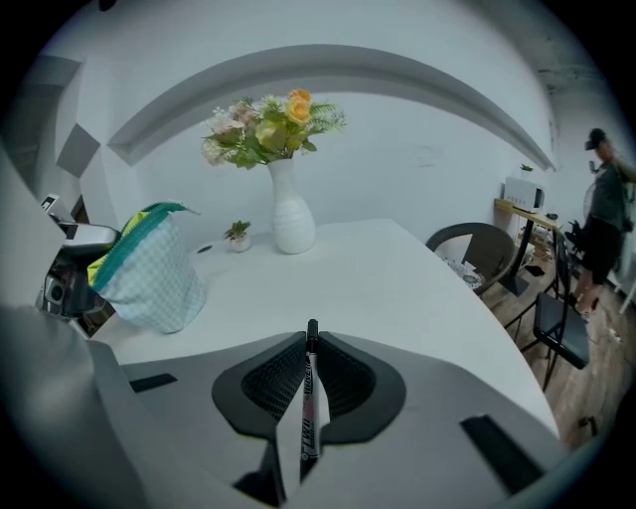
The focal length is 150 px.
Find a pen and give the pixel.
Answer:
(310,404)

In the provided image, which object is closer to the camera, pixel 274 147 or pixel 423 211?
pixel 274 147

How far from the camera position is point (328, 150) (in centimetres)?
58.4

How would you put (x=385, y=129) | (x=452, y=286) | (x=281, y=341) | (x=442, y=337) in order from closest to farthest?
(x=281, y=341) < (x=442, y=337) < (x=452, y=286) < (x=385, y=129)

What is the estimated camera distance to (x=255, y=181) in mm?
606

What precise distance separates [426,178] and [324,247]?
0.82 meters

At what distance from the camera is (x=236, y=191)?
2.007 feet

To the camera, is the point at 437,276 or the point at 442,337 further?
the point at 437,276

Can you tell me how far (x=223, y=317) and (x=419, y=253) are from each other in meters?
0.37

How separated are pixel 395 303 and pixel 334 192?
0.63 m

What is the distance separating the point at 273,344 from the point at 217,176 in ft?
2.54

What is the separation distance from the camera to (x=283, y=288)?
239mm

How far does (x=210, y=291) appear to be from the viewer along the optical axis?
0.26m

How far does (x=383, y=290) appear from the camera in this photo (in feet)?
0.65

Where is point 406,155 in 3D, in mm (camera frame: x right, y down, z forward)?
(475, -541, 616)

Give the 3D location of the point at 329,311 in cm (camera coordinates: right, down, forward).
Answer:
(1.8, 6.5, 18.3)

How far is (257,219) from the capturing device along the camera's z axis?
68.6 centimetres

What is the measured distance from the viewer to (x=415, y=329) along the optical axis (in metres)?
0.14
